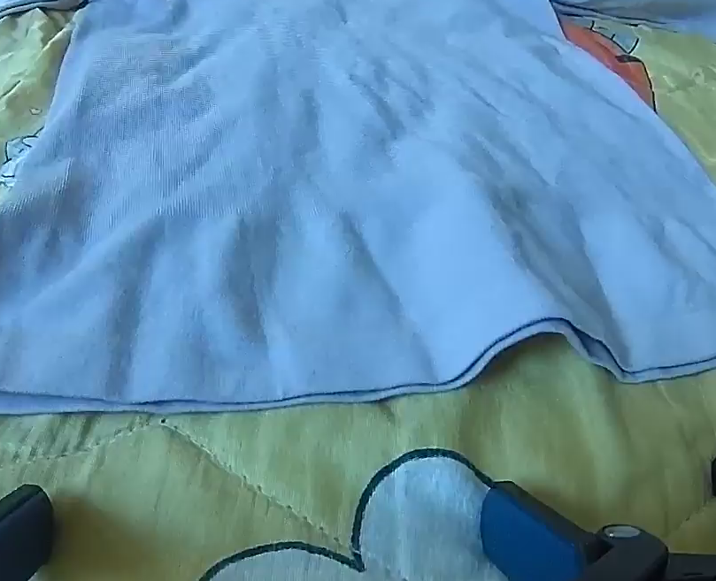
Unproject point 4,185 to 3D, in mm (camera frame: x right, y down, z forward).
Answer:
(-130, -41, 221)

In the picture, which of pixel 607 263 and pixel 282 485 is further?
pixel 607 263

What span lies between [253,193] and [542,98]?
0.546ft

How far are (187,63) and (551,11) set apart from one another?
0.777 ft

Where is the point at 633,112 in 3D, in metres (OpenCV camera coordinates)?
(0.143, -0.092, 0.313)

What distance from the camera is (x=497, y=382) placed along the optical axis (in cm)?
17.8

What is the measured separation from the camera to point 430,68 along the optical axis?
318mm

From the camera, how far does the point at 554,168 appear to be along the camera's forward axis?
0.839 ft

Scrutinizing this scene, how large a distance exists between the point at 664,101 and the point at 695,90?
1.79 inches

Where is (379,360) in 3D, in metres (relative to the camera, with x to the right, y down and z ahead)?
(0.006, 0.018, 0.173)

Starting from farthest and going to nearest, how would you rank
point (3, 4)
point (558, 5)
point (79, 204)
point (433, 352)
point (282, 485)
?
point (558, 5) > point (3, 4) > point (79, 204) > point (433, 352) > point (282, 485)

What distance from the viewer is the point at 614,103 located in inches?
12.59

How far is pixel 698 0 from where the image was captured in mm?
464

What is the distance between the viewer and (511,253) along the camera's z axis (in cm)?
18.3

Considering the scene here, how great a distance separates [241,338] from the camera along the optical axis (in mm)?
171

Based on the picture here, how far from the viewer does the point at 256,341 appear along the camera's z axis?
17.2 cm

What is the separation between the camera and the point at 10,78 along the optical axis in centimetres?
28.2

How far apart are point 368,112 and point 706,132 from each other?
0.647 ft

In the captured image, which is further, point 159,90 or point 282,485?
point 159,90

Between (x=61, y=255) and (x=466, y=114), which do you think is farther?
(x=466, y=114)

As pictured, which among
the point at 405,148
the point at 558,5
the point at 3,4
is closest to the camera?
the point at 405,148

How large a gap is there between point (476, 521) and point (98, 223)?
0.146 meters

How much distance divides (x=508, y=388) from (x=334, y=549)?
6.6 centimetres
